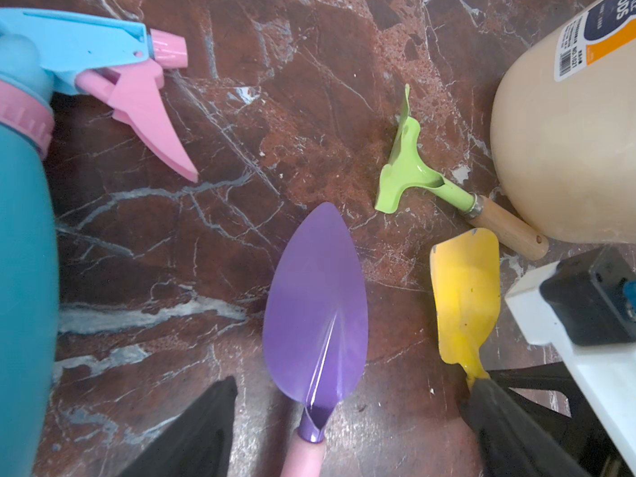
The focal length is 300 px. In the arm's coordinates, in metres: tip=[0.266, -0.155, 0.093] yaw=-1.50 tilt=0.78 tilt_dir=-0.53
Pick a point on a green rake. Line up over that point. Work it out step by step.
Green rake: pixel (412, 170)
Where the gripper would land: (294, 355)
Offset right in the image ≈ 0.089 m
Offset up in the image ≈ 0.102 m
Image right, in the arm's axes = (cos(yaw), sin(yaw)) = (cos(-1.50), sin(-1.50)) = (0.071, -0.997)
Image up, in the arm's axes = (-sin(yaw), cos(yaw)) = (0.997, 0.071)
Move = offset right × image right + offset up × image up = 0.089 × (0.071, -0.997) + 0.102 × (0.997, 0.071) = (0.108, -0.081) m
New position = tip + move = (0.266, -0.155) + (0.108, -0.081) = (0.374, -0.236) m
Length of the move = √(0.108² + (-0.081)²) = 0.135 m
Already lined up (within 0.02 m)? 0.135 ≥ 0.02, so no
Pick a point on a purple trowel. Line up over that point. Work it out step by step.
Purple trowel: pixel (315, 301)
Where the gripper would land: (294, 355)
Offset right in the image ≈ 0.012 m
Offset up in the image ≈ 0.022 m
Image right, in the arm's axes = (cos(yaw), sin(yaw)) = (cos(-1.50), sin(-1.50)) = (0.071, -0.997)
Image up, in the arm's axes = (-sin(yaw), cos(yaw)) = (0.997, 0.071)
Move = offset right × image right + offset up × image up = 0.012 × (0.071, -0.997) + 0.022 × (0.997, 0.071) = (0.023, -0.010) m
New position = tip + move = (0.266, -0.155) + (0.023, -0.010) = (0.289, -0.165) m
Length of the move = √(0.023² + (-0.010)²) = 0.025 m
Already lined up (within 0.02 m)? 0.025 ≥ 0.02, so no
